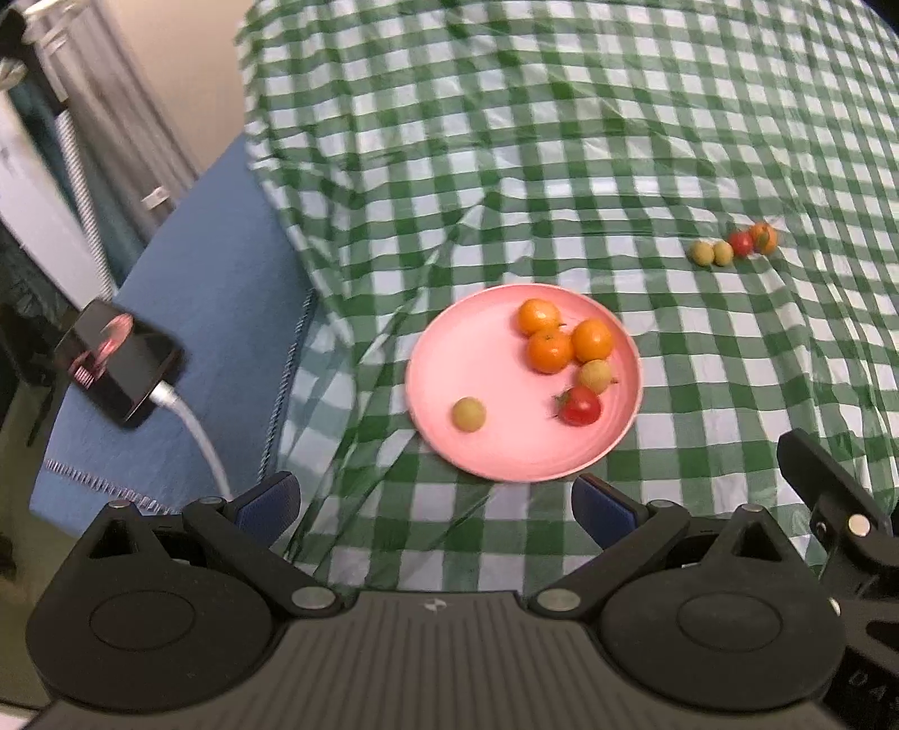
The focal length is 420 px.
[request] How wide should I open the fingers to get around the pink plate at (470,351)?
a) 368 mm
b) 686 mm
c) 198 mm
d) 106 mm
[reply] c) 198 mm
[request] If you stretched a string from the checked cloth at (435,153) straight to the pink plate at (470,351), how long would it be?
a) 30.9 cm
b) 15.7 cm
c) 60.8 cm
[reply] a) 30.9 cm
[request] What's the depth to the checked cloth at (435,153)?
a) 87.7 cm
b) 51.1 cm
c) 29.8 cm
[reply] b) 51.1 cm
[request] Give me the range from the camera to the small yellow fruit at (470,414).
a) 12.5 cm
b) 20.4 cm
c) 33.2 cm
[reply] c) 33.2 cm
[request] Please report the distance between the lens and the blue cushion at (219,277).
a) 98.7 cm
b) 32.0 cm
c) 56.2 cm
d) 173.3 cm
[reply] b) 32.0 cm
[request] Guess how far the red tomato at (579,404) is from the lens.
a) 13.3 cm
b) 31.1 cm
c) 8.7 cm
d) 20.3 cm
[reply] b) 31.1 cm
